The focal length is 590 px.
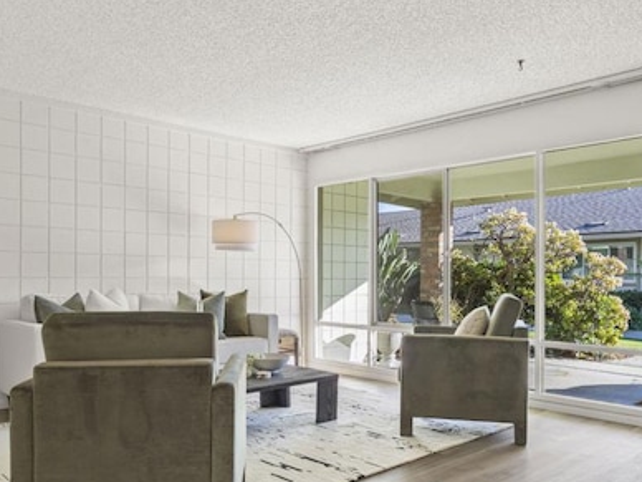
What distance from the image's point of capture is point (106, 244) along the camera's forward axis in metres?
5.43

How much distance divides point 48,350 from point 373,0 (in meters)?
2.30

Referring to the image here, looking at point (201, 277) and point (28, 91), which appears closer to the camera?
point (28, 91)

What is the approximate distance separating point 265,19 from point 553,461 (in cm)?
300

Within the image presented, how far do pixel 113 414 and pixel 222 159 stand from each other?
4456 millimetres

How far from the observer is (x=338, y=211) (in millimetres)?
6685

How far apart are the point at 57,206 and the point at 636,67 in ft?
15.3

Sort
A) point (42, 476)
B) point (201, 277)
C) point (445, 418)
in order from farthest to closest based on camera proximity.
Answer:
point (201, 277), point (445, 418), point (42, 476)

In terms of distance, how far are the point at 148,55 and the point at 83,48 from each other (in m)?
0.39

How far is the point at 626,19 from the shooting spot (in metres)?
3.24

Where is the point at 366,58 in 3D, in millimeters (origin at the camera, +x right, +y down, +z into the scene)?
(314, -1211, 3988)

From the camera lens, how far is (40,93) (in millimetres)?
4991

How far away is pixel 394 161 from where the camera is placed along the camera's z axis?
19.7ft

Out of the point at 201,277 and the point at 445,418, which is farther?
the point at 201,277

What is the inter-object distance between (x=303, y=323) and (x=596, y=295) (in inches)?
134

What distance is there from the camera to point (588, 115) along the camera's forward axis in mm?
4468

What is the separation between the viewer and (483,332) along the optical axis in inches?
150

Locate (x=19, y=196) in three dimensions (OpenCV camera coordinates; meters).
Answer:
(-2.43, -0.35, 4.98)

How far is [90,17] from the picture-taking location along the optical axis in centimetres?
347

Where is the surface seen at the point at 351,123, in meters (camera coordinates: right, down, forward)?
(0.31, -1.12, 5.70)

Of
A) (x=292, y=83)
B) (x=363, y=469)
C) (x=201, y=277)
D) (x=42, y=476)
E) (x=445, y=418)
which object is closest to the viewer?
(x=42, y=476)

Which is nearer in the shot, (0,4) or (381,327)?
(0,4)

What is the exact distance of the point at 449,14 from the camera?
326cm
